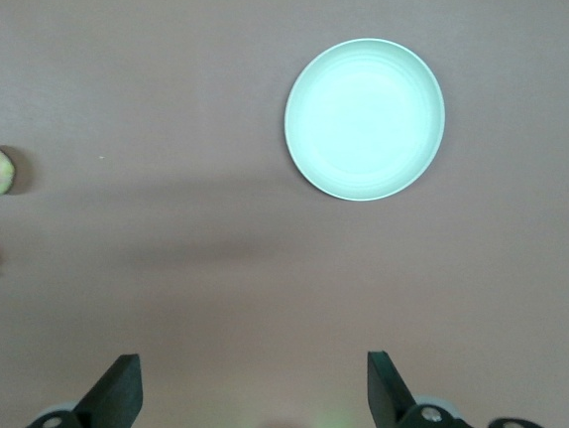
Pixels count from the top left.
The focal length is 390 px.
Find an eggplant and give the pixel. not found
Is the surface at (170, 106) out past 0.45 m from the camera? yes
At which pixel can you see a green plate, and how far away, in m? (365, 119), 0.567 m
